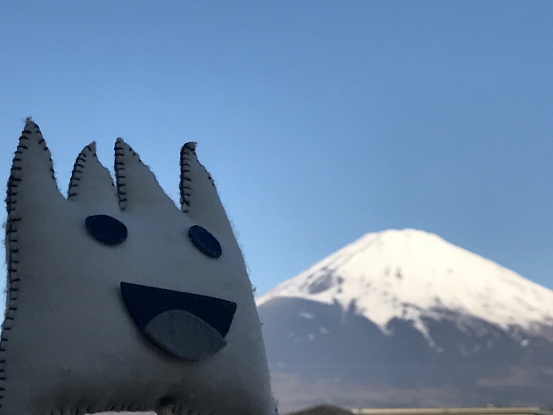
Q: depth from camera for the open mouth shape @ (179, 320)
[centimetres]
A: 24 centimetres
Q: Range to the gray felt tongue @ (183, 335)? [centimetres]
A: 24 centimetres
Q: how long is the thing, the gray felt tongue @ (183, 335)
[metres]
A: 0.02 metres
